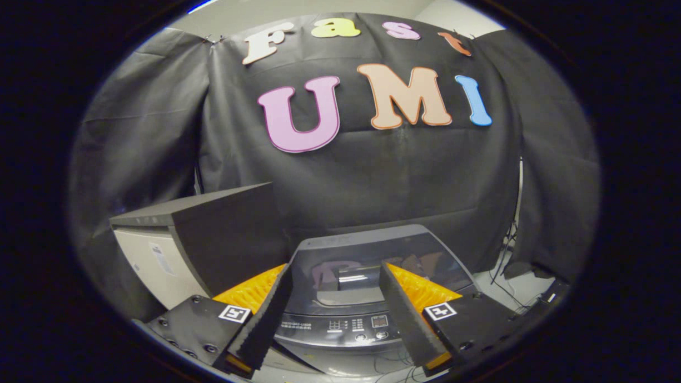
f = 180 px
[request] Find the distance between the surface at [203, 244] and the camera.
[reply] About 155 millimeters from the camera.
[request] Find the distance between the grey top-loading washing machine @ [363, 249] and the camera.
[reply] About 424 millimeters from the camera.
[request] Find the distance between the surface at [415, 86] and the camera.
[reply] About 498 millimeters from the camera.
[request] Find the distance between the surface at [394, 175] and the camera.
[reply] About 590 millimeters from the camera.
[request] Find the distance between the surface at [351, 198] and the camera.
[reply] About 616 millimeters from the camera.
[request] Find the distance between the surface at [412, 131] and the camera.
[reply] About 550 millimeters from the camera.
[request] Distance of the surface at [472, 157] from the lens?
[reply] Close to 564 millimeters.
